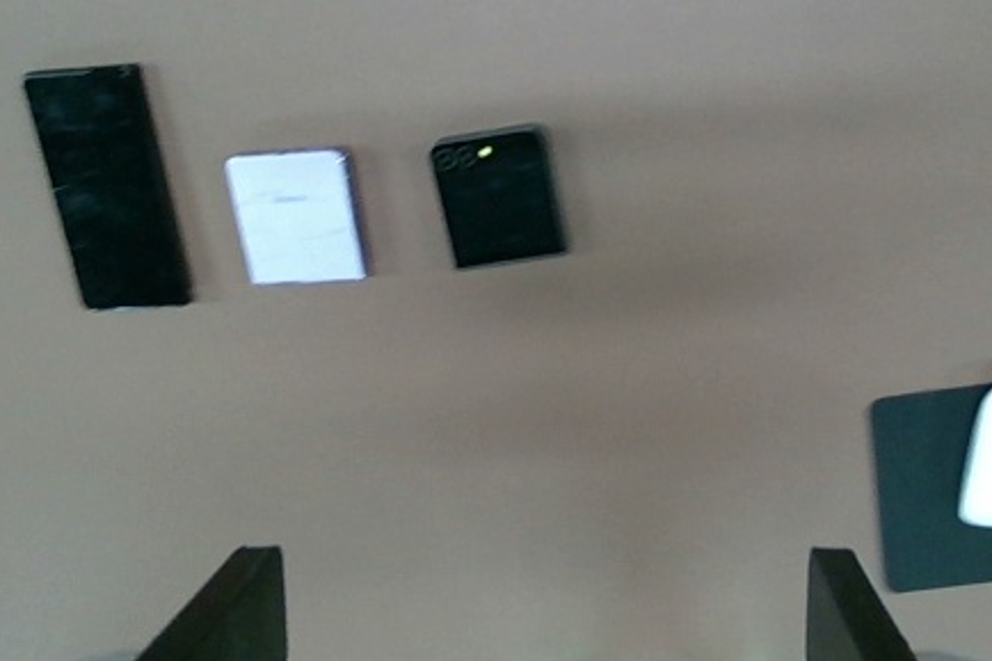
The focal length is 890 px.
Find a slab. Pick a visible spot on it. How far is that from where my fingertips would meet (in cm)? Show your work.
Where the fingertips would meet: pixel (548, 569), depth ≈ 16.4 cm
Slab: pixel (106, 186), depth ≈ 54.9 cm
Forward = object depth − fingertip depth = 54.9 − 16.4 = 38.5 cm
Right of the fingertips ≈ -30.0 cm
Down from the fingertips ≈ -9.2 cm
Total distance = √(forward² + right² + down²) = √(38.5² + (-30.0)² + (-9.2)²) = 49.7 cm
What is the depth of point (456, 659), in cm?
67.2
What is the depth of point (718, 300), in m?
0.567
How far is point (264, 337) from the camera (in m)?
0.590
